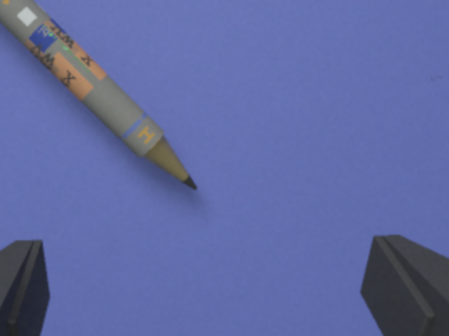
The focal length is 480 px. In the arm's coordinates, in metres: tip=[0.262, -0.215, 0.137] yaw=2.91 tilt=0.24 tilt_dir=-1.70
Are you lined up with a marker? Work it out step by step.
Marker: at (13, 7)
Spot straight below the gripper: (189, 170)
Error right in the picture: about -0.051 m
Error up in the picture: about 0.051 m
Picture right, in the arm's axes = (cos(yaw), sin(yaw)) = (cos(2.91), sin(2.91)) = (-0.973, 0.230)
Picture up, in the arm's axes = (-sin(yaw), cos(yaw)) = (-0.230, -0.973)
Move = error right * picture right + error up * picture up = -0.051 * (-0.973, 0.230) + 0.051 * (-0.230, -0.973) = (0.038, -0.061) m
Goal = tip + move = (0.262, -0.215) + (0.038, -0.061) = (0.300, -0.276) m
Length of the move = sqrt(0.038^2 + (-0.061)^2) = 0.072 m
Lined up (within 0.02 m)? 0.072 >= 0.02, so no
